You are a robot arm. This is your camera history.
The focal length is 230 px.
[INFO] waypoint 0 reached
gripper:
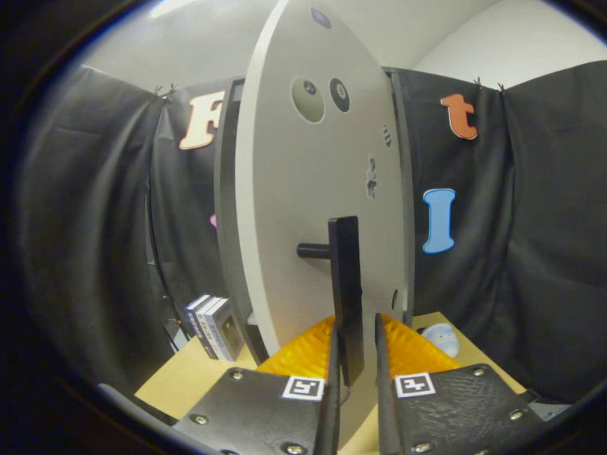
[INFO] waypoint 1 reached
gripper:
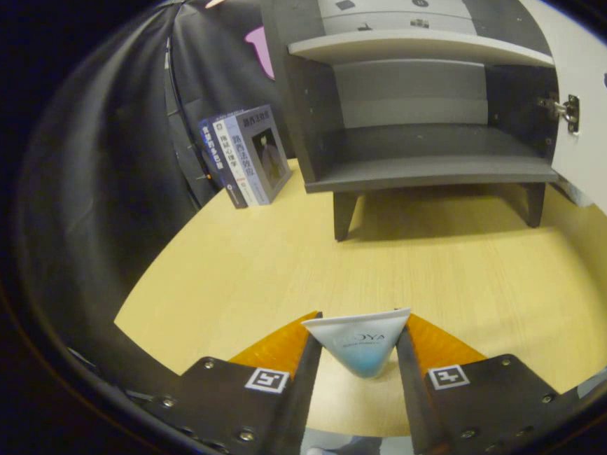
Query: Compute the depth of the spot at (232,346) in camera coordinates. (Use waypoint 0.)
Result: about 70.6 cm
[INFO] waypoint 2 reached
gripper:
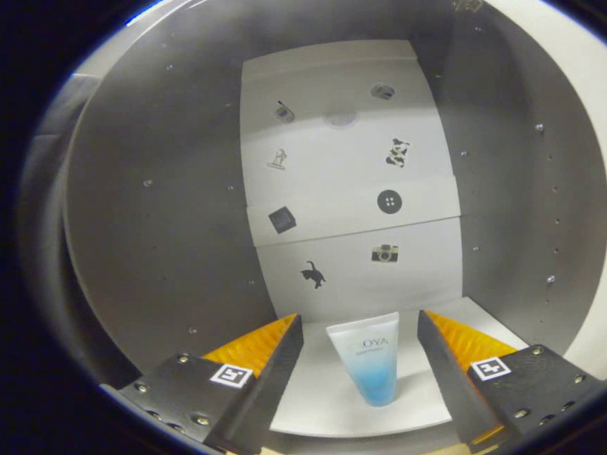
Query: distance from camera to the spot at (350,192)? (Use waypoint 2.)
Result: about 33.5 cm
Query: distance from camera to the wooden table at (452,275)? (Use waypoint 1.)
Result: about 23.8 cm
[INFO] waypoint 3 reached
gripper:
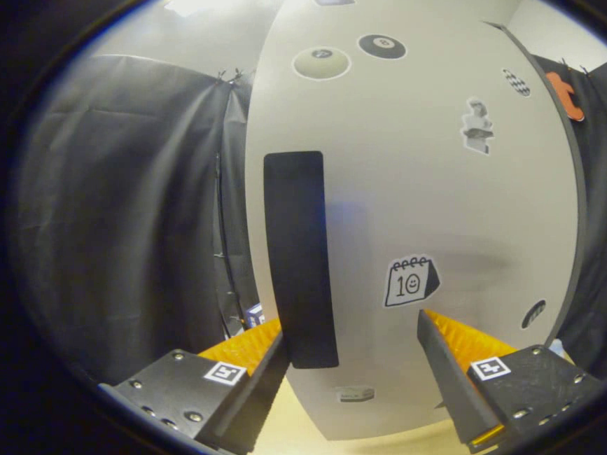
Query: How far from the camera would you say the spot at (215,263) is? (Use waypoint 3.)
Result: about 89.7 cm
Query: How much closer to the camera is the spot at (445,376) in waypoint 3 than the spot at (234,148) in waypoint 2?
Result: 27.7 cm
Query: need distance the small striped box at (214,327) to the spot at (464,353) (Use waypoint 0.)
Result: about 85.2 cm
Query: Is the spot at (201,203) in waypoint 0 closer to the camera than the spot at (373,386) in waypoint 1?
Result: no
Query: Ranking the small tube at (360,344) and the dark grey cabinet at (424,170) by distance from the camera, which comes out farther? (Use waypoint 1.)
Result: the dark grey cabinet
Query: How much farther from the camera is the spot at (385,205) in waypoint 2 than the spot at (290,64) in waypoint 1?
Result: 12.8 cm
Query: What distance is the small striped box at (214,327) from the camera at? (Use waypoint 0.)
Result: about 64.7 cm
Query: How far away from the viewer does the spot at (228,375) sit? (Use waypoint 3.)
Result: about 7.2 cm
